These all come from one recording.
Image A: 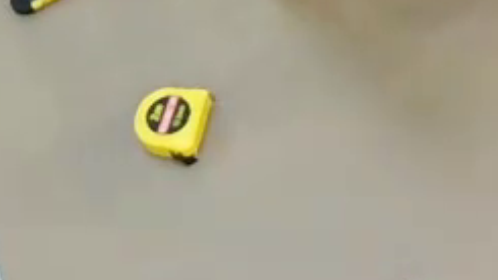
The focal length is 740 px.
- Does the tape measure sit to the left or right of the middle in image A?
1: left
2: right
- 1
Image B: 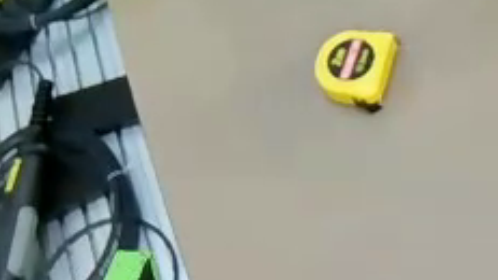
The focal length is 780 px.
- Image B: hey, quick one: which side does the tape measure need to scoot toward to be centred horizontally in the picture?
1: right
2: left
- 2
